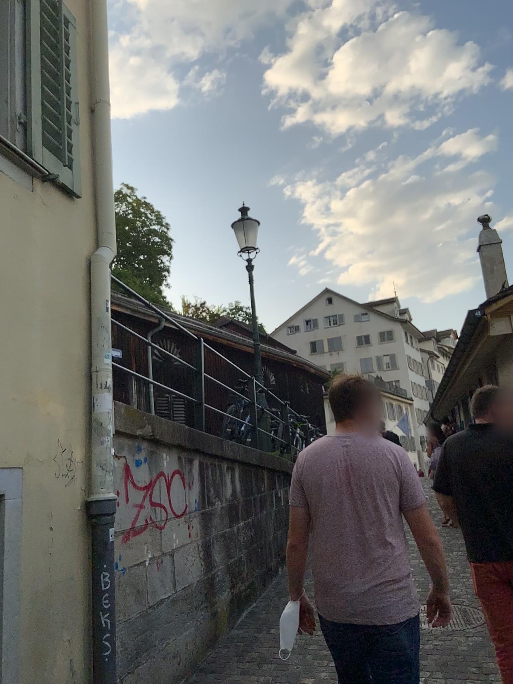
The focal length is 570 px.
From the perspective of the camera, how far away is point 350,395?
242 cm

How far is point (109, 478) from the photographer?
10.2 ft

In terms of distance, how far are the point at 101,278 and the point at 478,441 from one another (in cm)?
222

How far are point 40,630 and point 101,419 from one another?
40.6 inches

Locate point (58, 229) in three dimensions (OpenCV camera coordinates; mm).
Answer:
(-1048, -582, 3027)

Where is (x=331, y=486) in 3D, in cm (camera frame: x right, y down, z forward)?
(29, 57, 224)

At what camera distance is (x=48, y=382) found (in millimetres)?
2771

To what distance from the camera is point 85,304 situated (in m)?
3.15

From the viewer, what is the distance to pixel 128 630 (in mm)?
3230

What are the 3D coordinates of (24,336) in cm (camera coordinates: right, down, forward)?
(-107, -2, 264)

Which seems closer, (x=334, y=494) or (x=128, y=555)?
(x=334, y=494)

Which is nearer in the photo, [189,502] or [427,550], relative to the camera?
[427,550]

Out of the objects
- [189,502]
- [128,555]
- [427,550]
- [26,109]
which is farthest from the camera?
[189,502]

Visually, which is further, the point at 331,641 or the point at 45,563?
the point at 45,563

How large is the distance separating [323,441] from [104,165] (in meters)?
2.33

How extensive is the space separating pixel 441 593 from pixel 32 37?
3.26m

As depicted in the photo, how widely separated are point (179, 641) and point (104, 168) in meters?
3.19

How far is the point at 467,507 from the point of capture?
2959 millimetres

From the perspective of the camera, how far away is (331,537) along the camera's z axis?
2195mm

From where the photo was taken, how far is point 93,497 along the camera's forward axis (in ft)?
9.87

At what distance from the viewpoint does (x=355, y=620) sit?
210 centimetres

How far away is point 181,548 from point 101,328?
192 cm

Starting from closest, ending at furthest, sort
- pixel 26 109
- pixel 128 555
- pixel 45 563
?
pixel 45 563, pixel 26 109, pixel 128 555
